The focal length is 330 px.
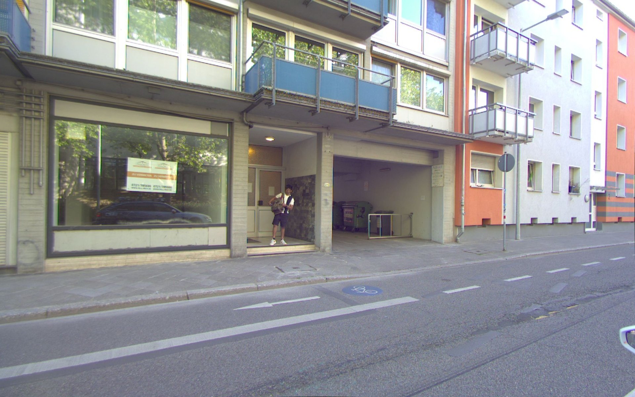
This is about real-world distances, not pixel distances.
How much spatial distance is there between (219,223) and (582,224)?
801 inches

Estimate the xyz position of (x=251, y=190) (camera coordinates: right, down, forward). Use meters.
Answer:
(-2.32, -0.33, 11.00)

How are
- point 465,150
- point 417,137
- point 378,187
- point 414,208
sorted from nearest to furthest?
point 417,137 → point 465,150 → point 414,208 → point 378,187

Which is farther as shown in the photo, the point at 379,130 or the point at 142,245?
the point at 379,130

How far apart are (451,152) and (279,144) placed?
6469mm

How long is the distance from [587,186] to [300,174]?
1702 centimetres

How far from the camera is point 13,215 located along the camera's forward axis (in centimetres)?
610

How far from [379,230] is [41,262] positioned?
37.2ft

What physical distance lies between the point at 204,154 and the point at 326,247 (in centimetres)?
506

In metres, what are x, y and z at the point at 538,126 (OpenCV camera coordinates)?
(10.24, -3.35, 15.26)

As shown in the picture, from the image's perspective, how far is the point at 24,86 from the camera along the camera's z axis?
20.1 feet

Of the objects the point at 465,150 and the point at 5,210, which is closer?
the point at 5,210

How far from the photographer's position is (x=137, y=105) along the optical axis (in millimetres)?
7227

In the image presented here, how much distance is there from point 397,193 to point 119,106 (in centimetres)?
1073

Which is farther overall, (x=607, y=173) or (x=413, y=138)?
(x=607, y=173)

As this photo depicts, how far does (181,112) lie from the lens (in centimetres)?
764

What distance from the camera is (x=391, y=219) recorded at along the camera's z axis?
47.7 ft

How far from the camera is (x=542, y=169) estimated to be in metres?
15.4

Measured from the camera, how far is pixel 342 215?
15983 millimetres

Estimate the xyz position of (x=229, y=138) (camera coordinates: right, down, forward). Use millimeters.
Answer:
(-2277, -1497, 8145)

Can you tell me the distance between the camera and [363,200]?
50.4 feet

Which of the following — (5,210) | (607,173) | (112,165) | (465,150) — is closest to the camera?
(5,210)

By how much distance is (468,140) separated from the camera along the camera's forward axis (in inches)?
492
